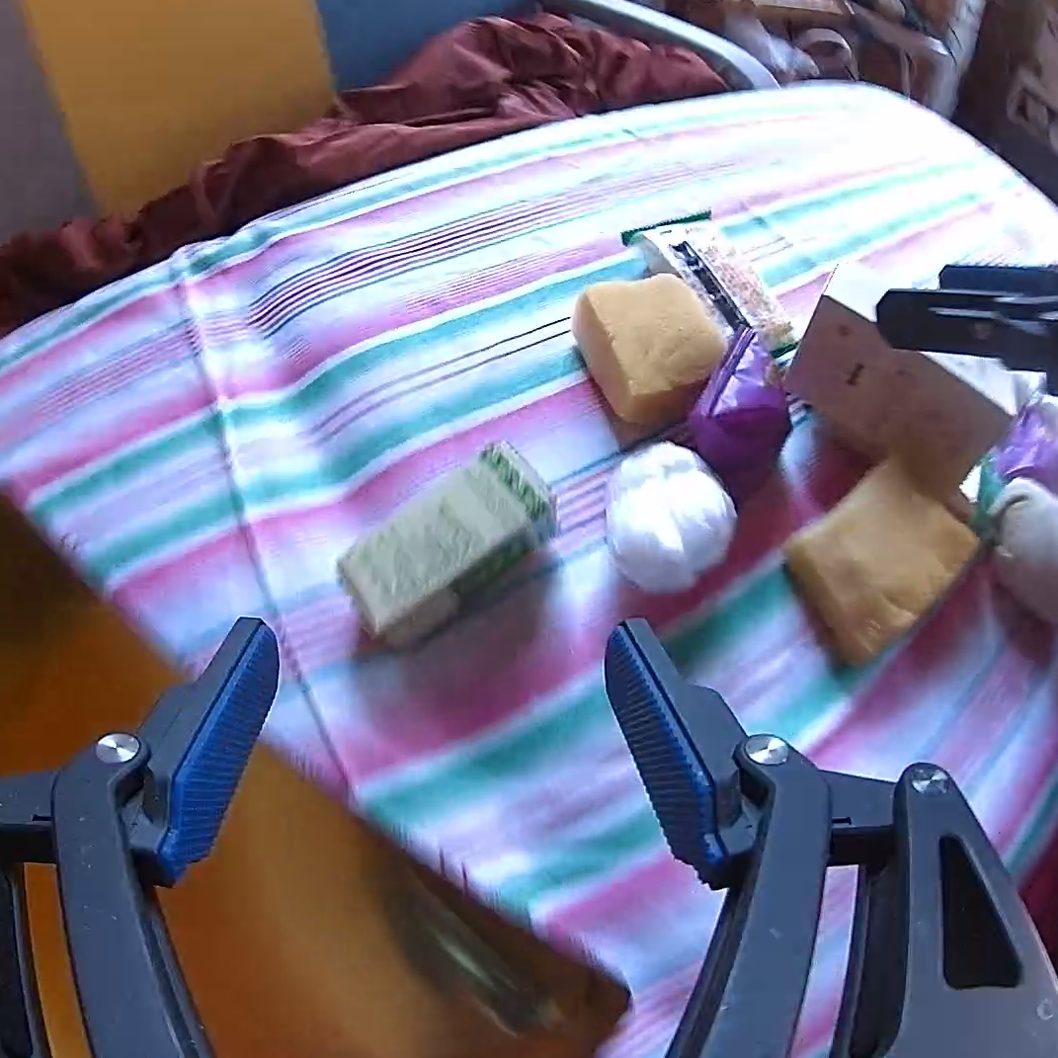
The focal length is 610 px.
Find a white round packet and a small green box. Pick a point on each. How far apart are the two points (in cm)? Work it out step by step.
White round packet: at (669, 518), depth ≈ 18.1 cm
Small green box: at (449, 555), depth ≈ 18.9 cm
Difference in the image plane ≈ 7.0 cm
Depth difference = 18.9 - 18.1 = 0.8 cm
Total distance = √(difference in the image plane² + depth difference²) = √(7.0² + 0.8²) = 7.0 cm
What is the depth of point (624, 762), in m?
0.174
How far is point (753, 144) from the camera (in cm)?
40.1
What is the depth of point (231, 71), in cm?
66.3
